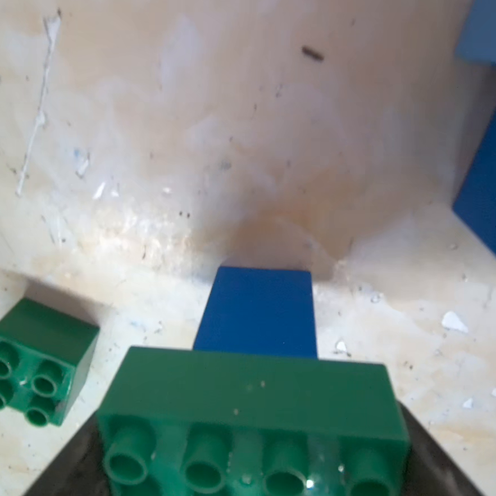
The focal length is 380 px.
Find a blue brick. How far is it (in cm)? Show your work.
Location: (259, 309)
Edges: (206, 308), (313, 315)
Size in pixels = √((313 - 206)² + (315 - 308)²) = 107 px
True size ≈ 3.1 cm
Depth = focal length · true size / size in pixels = 380 · 3.1 / 107 = 11.0 cm
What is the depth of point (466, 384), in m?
0.138
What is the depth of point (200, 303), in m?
0.137
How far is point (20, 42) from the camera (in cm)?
11.0
